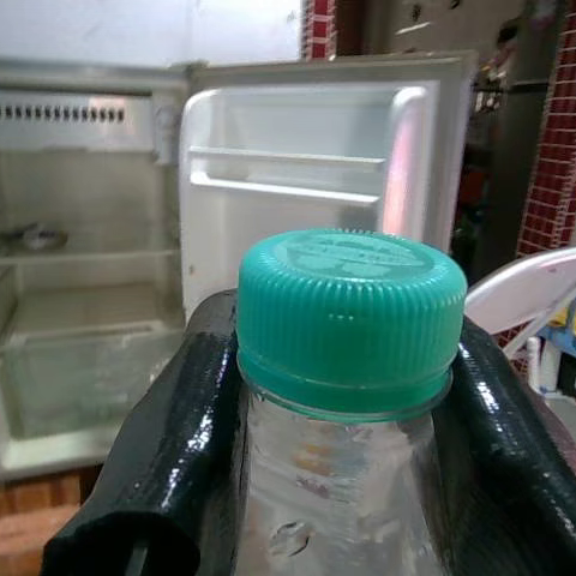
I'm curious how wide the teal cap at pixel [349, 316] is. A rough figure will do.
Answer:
Approximately 3 cm
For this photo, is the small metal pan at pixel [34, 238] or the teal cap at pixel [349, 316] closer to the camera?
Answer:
The teal cap
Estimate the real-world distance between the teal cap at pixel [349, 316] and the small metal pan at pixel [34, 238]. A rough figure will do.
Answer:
Approximately 104 cm
